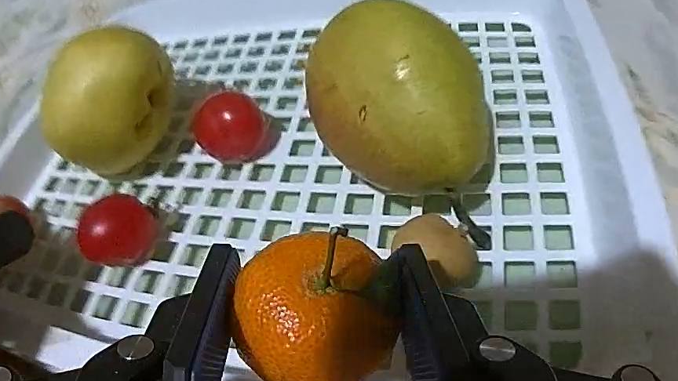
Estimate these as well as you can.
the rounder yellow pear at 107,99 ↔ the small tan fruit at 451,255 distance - 0.151 meters
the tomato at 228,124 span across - 0.032 meters
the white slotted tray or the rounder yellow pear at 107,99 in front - the white slotted tray
